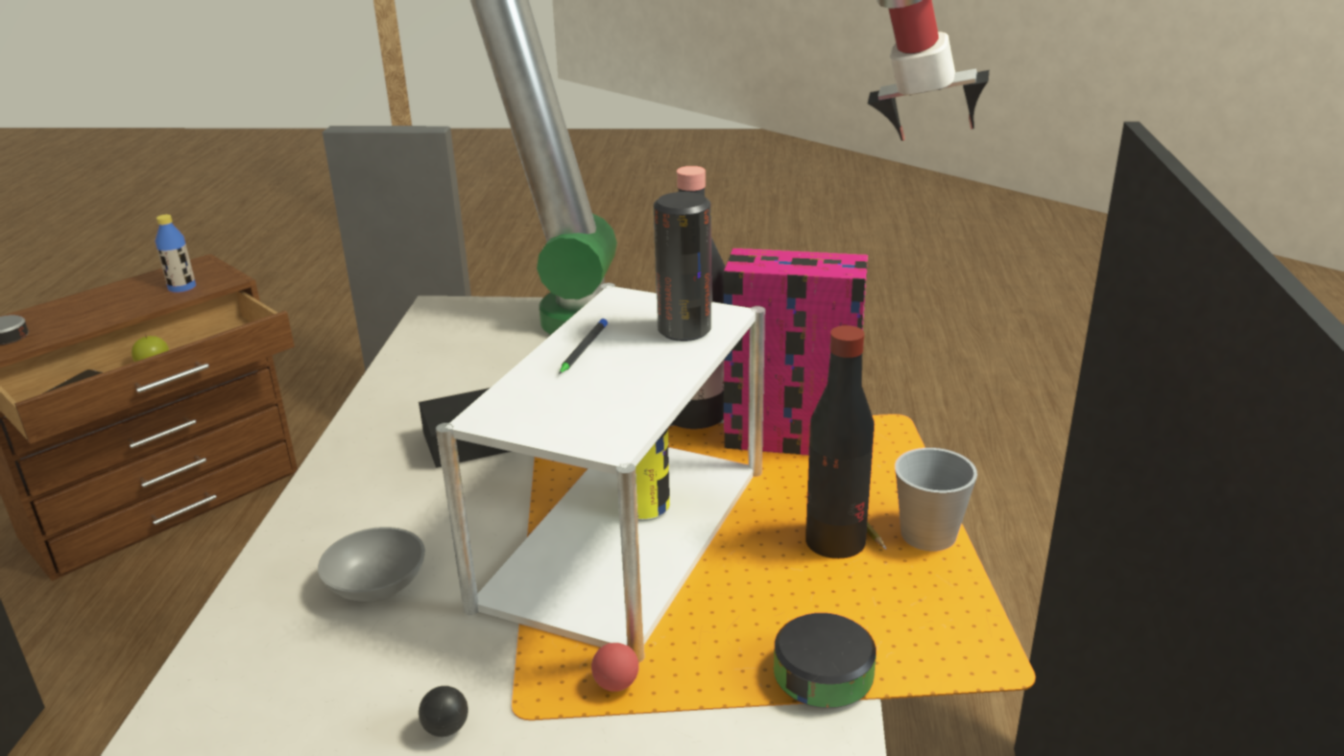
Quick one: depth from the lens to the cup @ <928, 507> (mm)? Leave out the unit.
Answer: 1049
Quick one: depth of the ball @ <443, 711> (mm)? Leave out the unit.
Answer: 870
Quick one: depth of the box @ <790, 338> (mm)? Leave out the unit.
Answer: 1171
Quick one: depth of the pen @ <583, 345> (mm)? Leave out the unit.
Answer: 1037
